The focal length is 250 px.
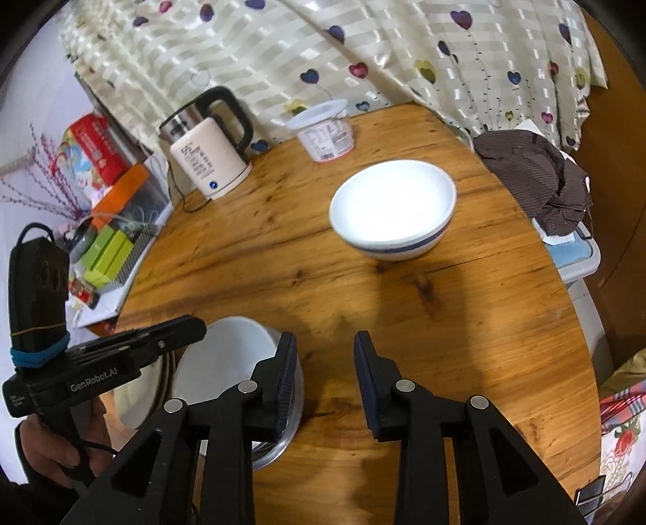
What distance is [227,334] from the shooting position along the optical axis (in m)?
0.180

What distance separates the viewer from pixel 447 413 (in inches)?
2.51

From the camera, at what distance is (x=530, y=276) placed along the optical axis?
16.0 cm

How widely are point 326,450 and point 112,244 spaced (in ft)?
2.563

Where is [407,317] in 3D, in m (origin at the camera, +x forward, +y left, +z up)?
(0.195, -0.070, -0.036)

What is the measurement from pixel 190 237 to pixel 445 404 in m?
0.534

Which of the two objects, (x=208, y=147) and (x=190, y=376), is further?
(x=208, y=147)

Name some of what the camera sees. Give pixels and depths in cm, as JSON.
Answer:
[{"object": "blue-banded bowl", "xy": [394, 208], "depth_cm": 23.1}]

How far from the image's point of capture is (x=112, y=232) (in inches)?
21.77

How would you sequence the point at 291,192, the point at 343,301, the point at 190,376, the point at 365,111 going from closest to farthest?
the point at 190,376
the point at 343,301
the point at 291,192
the point at 365,111

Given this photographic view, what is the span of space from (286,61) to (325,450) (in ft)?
2.422

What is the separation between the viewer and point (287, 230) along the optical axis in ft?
1.095

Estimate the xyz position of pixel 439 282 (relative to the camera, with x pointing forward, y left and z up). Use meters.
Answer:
(0.199, -0.102, -0.008)

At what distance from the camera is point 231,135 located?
0.496m

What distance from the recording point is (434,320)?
0.183 meters

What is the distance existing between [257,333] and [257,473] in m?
0.129

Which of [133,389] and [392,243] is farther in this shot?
[133,389]

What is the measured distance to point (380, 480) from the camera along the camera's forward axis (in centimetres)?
12.5
